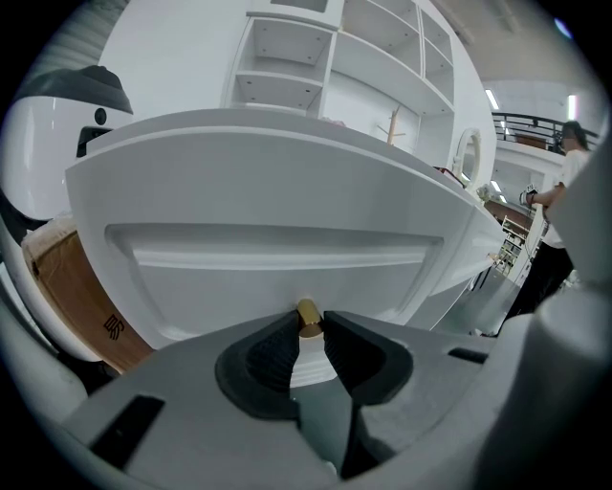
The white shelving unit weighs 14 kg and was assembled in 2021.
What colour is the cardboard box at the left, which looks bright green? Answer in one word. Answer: Brown
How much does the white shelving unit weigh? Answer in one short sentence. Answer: The white shelving unit weighs 14 kg.
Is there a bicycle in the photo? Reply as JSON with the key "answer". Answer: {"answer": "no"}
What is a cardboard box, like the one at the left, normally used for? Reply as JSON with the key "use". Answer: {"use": "packing and carrying things"}
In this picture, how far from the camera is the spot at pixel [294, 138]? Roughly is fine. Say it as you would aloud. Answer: sixty-nine millimetres
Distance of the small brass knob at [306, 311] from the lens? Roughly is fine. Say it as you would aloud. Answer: one hundred five millimetres
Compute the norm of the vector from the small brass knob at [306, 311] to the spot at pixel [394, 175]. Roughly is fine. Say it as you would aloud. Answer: one hundred twenty-one millimetres
